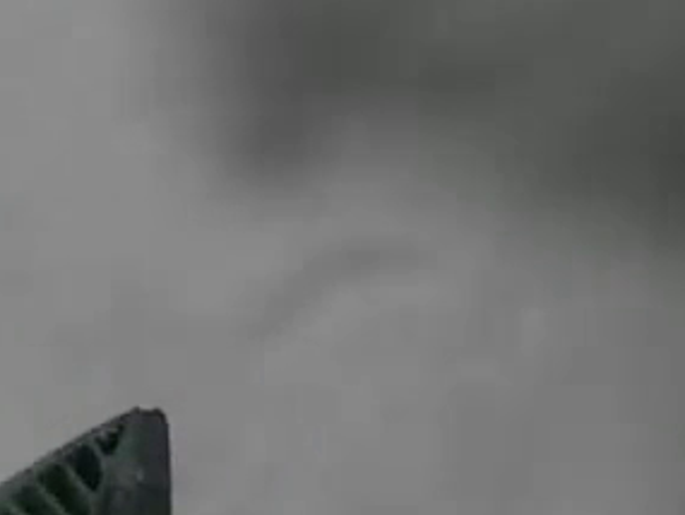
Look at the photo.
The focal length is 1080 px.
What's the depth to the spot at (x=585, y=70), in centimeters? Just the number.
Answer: 15.5
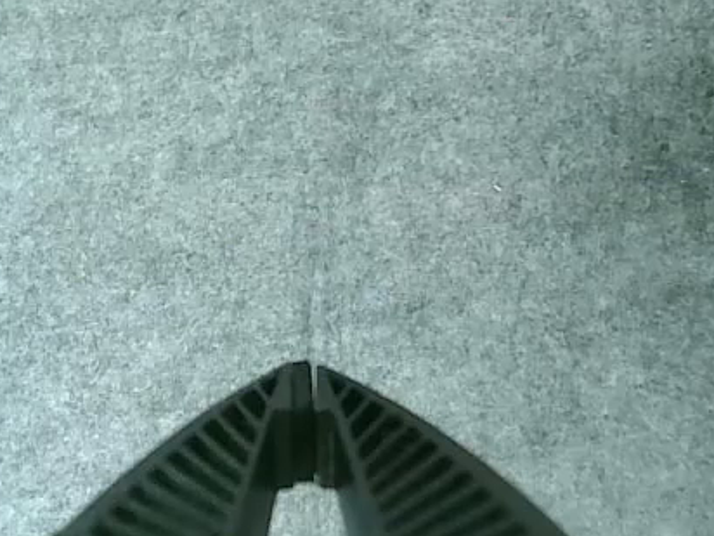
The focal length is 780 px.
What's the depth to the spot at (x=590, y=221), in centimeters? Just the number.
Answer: 28.5
